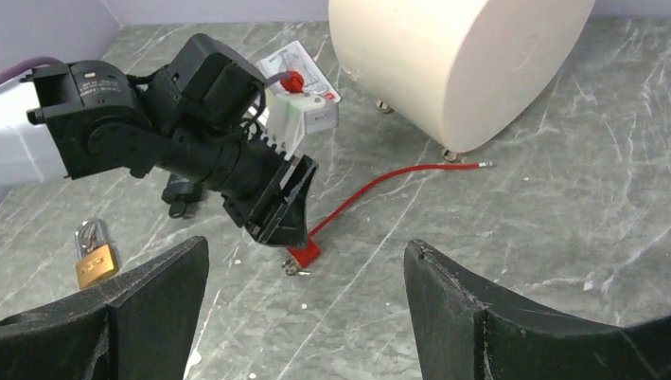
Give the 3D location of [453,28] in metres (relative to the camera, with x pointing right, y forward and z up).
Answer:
(0.095, 0.334, 0.130)

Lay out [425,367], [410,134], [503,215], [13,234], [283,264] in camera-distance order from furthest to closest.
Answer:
[13,234], [410,134], [283,264], [503,215], [425,367]

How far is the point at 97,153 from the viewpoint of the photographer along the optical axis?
285mm

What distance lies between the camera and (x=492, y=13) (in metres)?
0.334

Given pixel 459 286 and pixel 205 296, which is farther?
pixel 205 296

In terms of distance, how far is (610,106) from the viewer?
50.8 centimetres

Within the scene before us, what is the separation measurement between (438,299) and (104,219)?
0.651 meters

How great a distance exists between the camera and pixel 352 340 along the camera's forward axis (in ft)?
1.470

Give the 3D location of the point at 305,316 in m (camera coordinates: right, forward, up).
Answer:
(-0.035, 0.474, -0.147)

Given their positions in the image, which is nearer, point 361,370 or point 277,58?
point 361,370

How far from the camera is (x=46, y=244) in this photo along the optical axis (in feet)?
2.080

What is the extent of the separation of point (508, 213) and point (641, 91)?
0.230m

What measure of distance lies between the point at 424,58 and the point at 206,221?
0.372m

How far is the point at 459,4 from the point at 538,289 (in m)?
0.291

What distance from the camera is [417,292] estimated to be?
0.416ft

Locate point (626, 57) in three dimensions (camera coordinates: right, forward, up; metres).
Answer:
(0.373, 0.536, 0.170)

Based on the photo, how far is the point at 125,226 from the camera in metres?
0.611

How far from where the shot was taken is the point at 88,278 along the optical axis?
0.567 m

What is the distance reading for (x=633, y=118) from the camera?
0.493 metres

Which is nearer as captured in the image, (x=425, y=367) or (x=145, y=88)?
(x=425, y=367)

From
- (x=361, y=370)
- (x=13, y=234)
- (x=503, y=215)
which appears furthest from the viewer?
(x=13, y=234)

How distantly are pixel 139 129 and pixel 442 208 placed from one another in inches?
13.61

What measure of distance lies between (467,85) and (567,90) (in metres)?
0.232
